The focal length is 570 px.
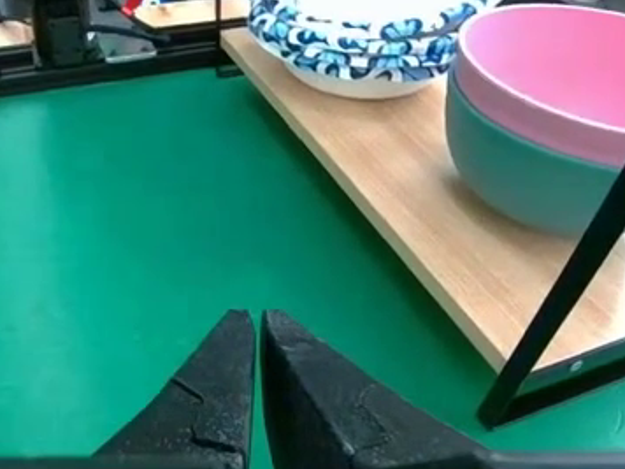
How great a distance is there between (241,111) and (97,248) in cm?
21.3

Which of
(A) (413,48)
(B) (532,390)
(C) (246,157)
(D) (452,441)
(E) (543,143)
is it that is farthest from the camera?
(C) (246,157)

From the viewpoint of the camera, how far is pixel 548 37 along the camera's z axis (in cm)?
37.5

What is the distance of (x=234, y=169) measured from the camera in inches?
18.02

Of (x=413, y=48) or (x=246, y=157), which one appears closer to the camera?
(x=413, y=48)

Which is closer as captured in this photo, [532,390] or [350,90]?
[532,390]

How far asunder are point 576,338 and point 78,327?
0.267m

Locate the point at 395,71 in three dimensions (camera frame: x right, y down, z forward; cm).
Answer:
(5.5, -11.2, 41.4)

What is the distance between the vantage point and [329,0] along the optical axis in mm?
478

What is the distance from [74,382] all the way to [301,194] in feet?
0.718

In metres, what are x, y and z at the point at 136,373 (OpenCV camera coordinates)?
(-0.097, 0.077, 0.305)

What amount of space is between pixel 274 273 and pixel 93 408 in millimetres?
143

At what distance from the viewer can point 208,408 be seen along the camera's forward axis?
0.067 m

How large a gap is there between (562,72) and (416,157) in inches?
3.83

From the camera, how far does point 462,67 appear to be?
12.36 inches

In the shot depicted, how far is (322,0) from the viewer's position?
18.81 inches

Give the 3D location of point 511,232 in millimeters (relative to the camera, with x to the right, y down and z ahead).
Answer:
(113, -1, 355)

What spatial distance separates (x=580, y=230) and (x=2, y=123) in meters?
0.456

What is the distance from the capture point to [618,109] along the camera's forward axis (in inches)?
14.92

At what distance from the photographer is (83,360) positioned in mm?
306

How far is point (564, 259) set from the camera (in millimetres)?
343

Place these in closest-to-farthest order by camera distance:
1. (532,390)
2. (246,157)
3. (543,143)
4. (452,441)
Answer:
(452,441)
(543,143)
(532,390)
(246,157)

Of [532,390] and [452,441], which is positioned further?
[532,390]
